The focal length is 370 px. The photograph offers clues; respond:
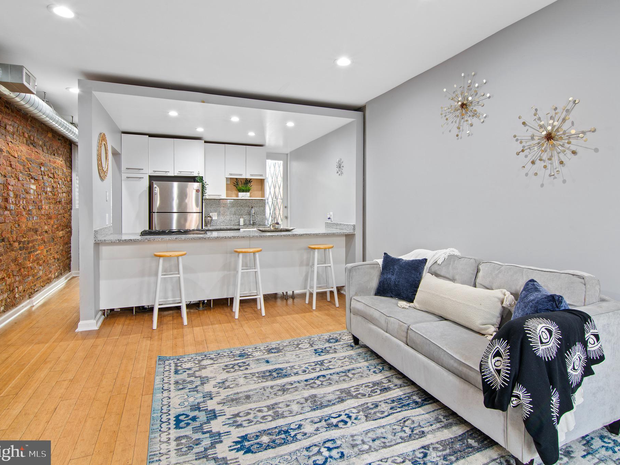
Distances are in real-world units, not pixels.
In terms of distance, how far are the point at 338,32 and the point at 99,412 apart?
3.07m

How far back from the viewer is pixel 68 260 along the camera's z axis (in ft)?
21.6

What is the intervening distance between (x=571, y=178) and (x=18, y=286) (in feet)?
18.3

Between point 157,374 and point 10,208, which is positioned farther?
point 10,208

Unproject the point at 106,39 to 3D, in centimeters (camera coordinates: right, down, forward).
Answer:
(-163, -154, 302)

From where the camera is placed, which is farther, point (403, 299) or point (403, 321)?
point (403, 299)

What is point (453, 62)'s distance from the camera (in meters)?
3.22

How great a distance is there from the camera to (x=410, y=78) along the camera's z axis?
3.77 meters

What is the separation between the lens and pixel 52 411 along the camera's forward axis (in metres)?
2.29

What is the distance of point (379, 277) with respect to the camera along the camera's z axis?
3291mm

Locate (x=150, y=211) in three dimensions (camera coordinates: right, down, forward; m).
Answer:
(-2.51, -0.33, 5.91)

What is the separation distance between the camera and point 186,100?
407cm

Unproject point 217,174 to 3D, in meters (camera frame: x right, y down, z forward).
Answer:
(-1.60, -1.00, 6.49)

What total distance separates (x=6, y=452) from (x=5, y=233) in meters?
2.98

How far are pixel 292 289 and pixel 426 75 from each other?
297 cm

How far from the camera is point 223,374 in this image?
108 inches

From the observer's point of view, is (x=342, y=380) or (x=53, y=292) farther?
(x=53, y=292)

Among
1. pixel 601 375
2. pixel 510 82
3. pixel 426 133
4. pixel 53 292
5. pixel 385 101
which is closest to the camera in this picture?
pixel 601 375

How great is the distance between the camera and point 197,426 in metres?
2.10

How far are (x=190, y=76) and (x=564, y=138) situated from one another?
3.38 meters

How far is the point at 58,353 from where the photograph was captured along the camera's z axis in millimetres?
3204

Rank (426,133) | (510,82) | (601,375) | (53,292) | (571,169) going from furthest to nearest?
(53,292)
(426,133)
(510,82)
(571,169)
(601,375)

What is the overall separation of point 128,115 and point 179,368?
130 inches
